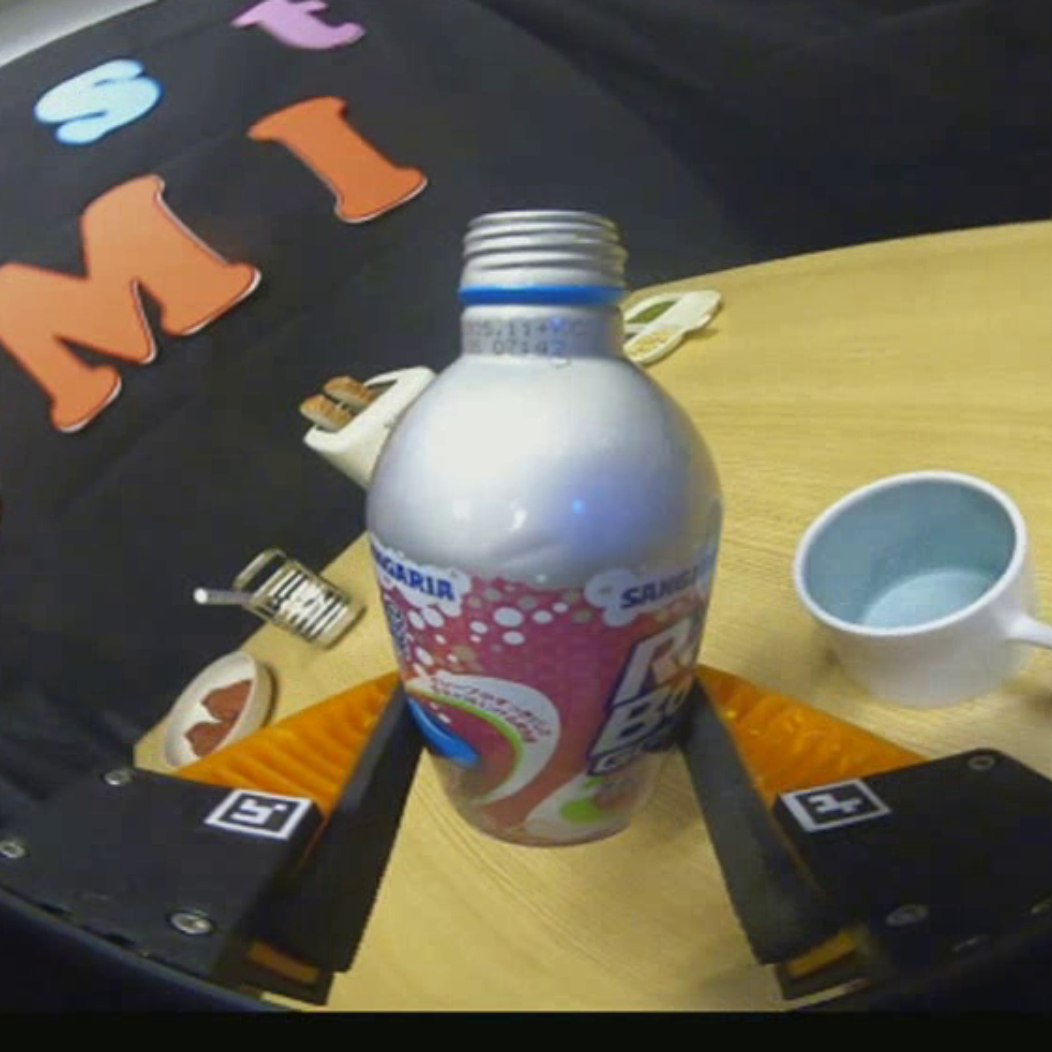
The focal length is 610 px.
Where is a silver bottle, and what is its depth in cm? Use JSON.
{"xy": [549, 480], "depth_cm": 8.6}
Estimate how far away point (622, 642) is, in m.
0.093
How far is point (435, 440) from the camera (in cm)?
9.3
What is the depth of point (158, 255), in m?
0.521
